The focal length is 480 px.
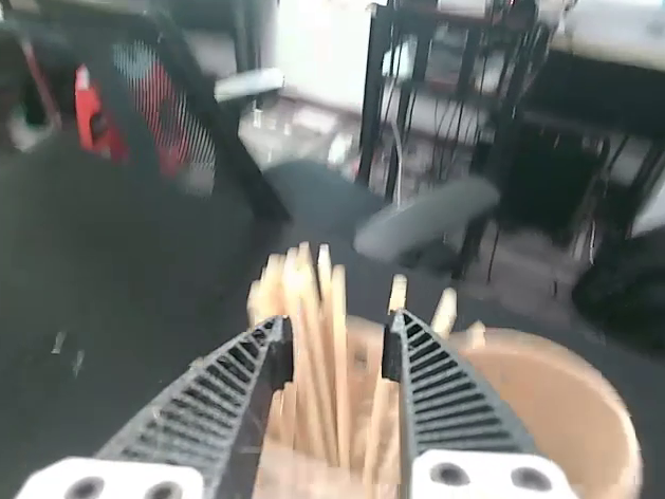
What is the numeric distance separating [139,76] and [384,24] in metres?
0.836

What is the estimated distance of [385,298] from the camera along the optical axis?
443 mm

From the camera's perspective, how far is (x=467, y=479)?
7.4cm

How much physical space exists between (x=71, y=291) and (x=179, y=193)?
166 millimetres

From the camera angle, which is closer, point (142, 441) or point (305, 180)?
point (142, 441)

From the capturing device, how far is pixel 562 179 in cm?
158.9

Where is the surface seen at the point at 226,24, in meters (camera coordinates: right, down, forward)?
(-0.426, -0.905, 1.921)

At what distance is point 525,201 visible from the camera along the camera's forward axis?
168.8cm

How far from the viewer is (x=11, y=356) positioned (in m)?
0.389

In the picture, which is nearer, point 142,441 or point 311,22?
point 142,441

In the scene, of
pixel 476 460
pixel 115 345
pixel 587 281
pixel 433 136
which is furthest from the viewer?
pixel 433 136

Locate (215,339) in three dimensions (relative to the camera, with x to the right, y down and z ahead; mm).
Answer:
(-99, 77, 407)

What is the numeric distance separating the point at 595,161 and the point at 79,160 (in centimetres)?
146.5

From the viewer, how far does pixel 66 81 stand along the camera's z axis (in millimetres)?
1543

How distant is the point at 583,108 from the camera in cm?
143.8

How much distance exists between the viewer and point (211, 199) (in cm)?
55.3

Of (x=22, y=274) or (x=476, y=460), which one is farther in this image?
(x=22, y=274)

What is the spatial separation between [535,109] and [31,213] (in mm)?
1414

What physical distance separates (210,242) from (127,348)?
14.0cm

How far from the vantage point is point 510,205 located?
1.724 m

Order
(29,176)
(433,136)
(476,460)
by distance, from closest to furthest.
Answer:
(476,460)
(29,176)
(433,136)

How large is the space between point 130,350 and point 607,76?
1442mm

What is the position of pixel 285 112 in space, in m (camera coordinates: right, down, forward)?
(-0.217, -0.640, 2.231)
